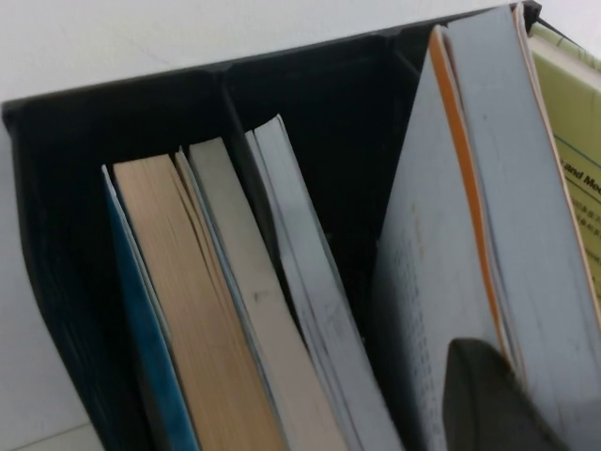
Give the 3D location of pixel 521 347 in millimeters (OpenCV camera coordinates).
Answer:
(36, 18, 92)

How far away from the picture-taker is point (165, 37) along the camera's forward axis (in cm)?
25.0

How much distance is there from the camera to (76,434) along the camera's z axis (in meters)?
0.451

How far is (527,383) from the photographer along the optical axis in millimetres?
90

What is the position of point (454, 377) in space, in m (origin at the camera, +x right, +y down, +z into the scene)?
(0.029, 0.027, 0.105)

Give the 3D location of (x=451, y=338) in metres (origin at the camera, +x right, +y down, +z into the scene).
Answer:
(0.035, 0.024, 0.129)

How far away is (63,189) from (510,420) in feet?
0.697

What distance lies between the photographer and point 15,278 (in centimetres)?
32.4

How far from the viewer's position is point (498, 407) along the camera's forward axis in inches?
3.28

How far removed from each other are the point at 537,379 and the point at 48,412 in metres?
0.425

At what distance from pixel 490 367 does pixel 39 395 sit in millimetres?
398

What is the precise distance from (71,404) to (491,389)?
1.373 feet

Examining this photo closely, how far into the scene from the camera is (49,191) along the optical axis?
0.238 metres

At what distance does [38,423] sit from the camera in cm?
43.7

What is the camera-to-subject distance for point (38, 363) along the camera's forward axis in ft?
1.268

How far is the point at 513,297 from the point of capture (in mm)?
95

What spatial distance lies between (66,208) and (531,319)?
0.211 metres
